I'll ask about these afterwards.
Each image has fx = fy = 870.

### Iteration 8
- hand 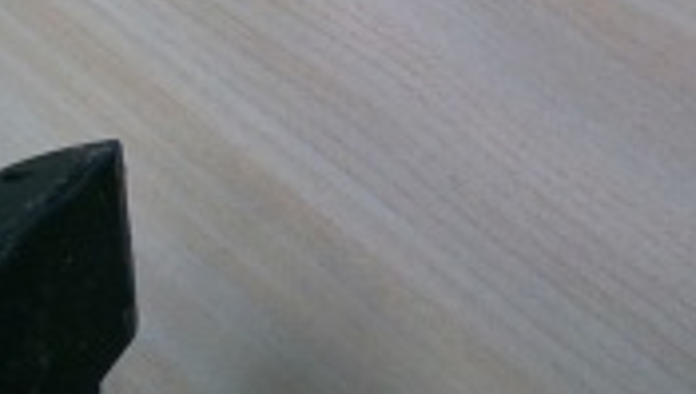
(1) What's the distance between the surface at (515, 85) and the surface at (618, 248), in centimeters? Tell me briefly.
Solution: Just about 2.9 centimetres.
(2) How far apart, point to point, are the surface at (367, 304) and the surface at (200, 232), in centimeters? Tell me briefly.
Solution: Approximately 2.6 centimetres.
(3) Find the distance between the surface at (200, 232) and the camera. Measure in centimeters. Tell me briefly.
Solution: Roughly 12.4 centimetres.
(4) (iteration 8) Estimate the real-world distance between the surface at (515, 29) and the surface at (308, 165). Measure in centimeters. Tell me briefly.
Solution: My estimate is 3.8 centimetres.

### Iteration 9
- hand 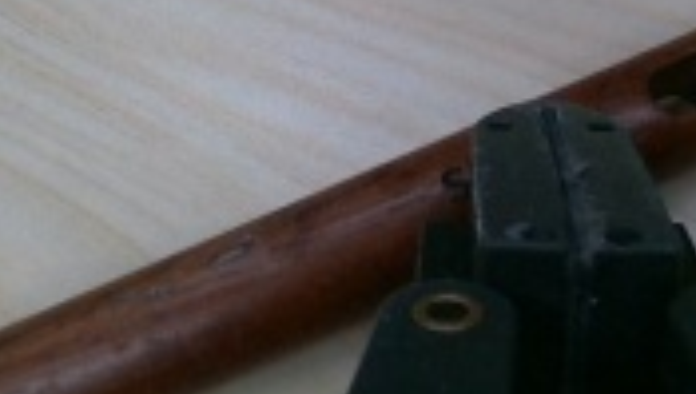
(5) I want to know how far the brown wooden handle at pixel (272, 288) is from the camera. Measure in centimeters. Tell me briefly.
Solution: I'd estimate 10.1 centimetres.

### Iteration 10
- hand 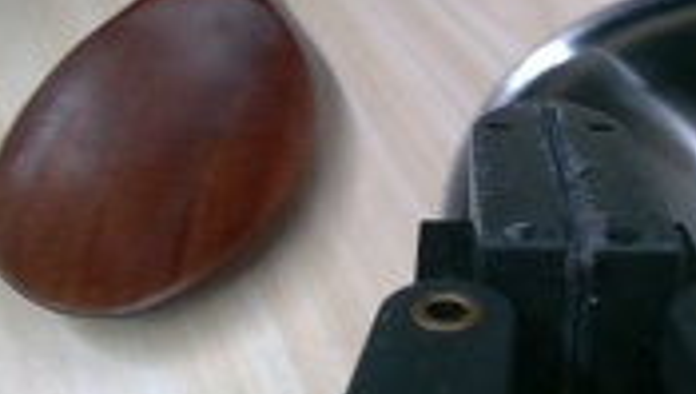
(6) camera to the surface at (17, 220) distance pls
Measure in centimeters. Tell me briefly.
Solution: The surface at (17, 220) sits about 19.9 centimetres away.
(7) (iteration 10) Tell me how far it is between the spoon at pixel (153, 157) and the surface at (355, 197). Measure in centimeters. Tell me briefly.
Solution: ~4.7 centimetres
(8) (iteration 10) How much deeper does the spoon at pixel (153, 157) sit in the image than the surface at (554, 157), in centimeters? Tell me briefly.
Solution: 11.4 centimetres more distance.
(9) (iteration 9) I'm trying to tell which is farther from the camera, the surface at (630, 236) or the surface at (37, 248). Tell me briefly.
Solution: Probably the surface at (37, 248).
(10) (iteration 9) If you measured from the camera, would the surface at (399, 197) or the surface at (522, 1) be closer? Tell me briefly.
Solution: The surface at (399, 197), it seems.
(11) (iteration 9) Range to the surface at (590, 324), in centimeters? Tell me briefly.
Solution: Looks like 7.4 centimetres.
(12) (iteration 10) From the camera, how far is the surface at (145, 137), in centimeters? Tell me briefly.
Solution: 20.6 centimetres or so.
